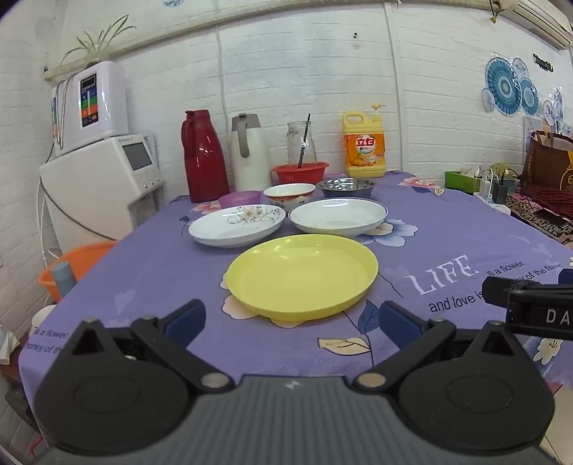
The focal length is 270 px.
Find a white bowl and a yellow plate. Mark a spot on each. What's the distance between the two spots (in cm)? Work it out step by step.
White bowl: at (347, 217), depth ≈ 49.8 cm
Yellow plate: at (305, 277), depth ≈ 32.8 cm
Gap across the image ≈ 12.2 cm
Depth gap = 49.8 - 32.8 = 17.0 cm
Total distance = √(gap across the image² + depth gap²) = √(12.2² + 17.0²) = 20.9 cm
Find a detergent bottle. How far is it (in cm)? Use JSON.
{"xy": [365, 133], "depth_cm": 84.1}
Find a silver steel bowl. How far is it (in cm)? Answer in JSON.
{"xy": [329, 191], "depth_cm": 57.1}
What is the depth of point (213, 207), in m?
0.71
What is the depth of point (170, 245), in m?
0.48
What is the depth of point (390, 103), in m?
0.91
